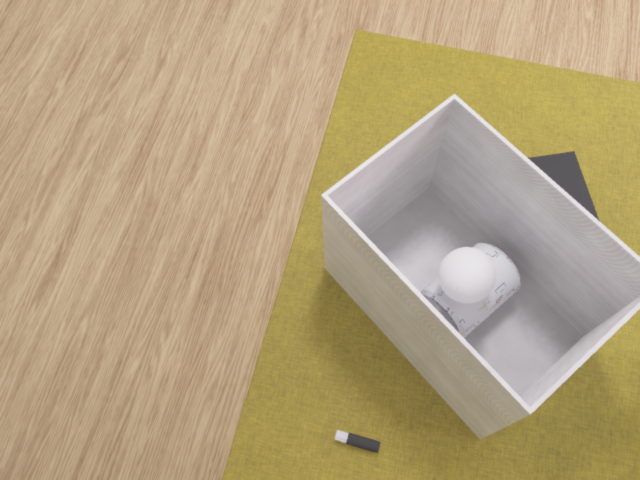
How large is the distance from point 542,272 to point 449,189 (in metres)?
0.17

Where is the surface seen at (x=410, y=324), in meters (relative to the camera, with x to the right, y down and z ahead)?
(0.102, 0.095, 0.718)

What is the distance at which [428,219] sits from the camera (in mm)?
906

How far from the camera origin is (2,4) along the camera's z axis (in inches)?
88.02

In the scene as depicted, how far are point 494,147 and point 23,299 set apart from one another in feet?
4.99

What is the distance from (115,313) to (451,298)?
126.7 centimetres

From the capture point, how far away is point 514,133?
0.96m

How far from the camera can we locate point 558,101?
3.229 ft

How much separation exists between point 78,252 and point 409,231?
1268mm

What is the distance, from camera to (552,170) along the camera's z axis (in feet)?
2.80

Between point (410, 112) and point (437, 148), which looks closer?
point (437, 148)

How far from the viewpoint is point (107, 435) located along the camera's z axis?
164.9cm

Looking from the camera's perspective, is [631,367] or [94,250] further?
[94,250]

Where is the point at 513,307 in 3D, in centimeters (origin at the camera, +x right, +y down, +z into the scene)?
(26.0, 9.1, 85.2)

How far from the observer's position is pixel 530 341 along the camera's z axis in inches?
32.81

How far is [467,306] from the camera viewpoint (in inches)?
30.55

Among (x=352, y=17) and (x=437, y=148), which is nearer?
(x=437, y=148)
